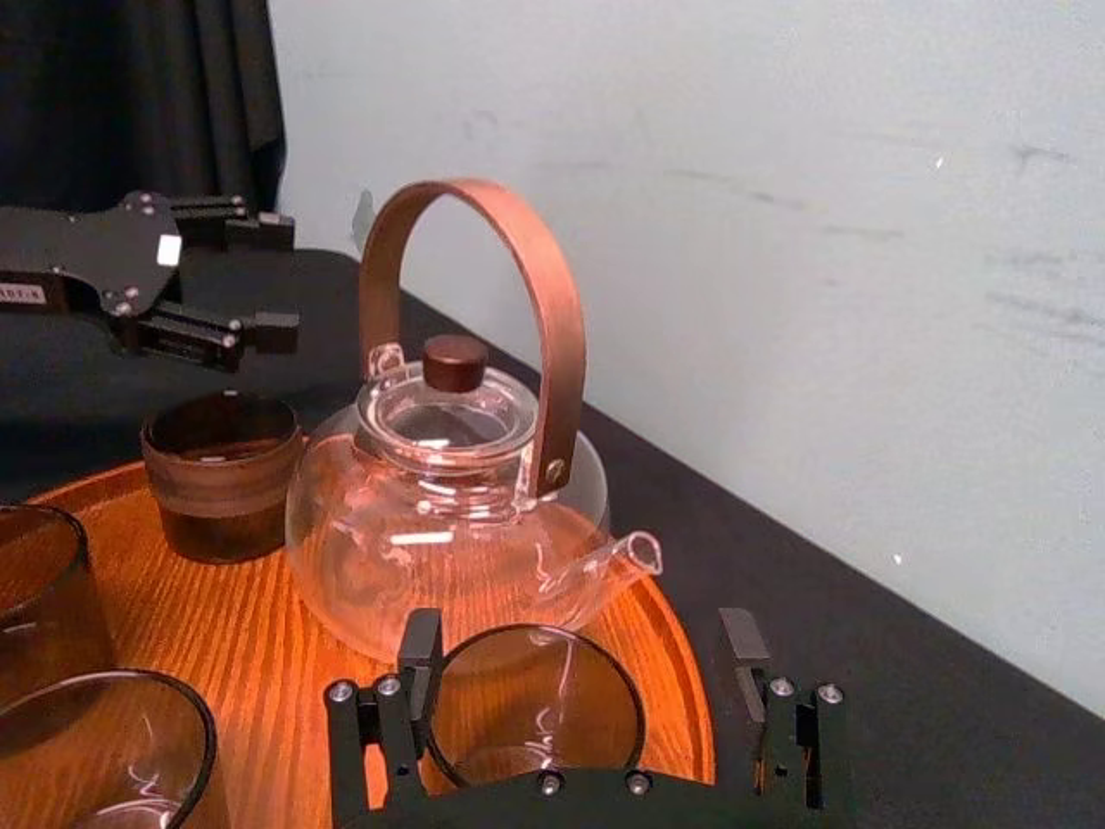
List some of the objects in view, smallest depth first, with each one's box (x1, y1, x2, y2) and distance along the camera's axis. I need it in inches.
- brown glass cup: [0, 670, 230, 829]; 8.1 in
- brown glass cup: [430, 625, 646, 786]; 8.8 in
- brown glass cup: [0, 504, 114, 706]; 9.1 in
- glass teapot: [287, 180, 661, 663]; 10.3 in
- round wooden tray: [35, 463, 715, 827]; 11.4 in
- brown glass cup: [142, 390, 302, 563]; 11.9 in
- black curtain: [0, 0, 285, 211]; 33.2 in

